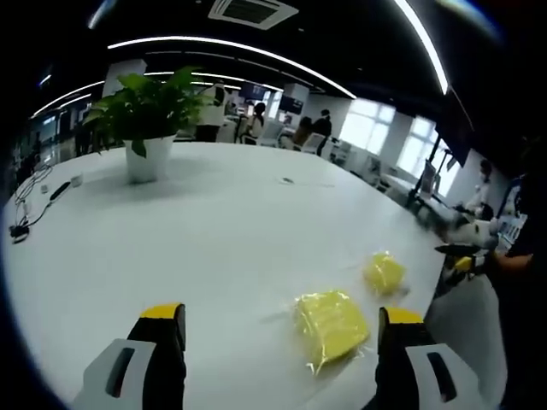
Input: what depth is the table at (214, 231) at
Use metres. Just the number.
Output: 0.317
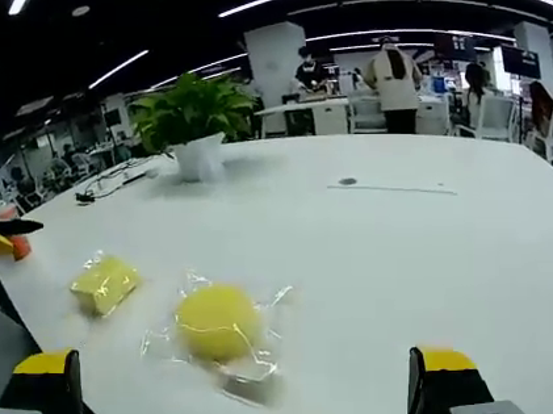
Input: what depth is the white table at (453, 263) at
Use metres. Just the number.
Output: 0.297
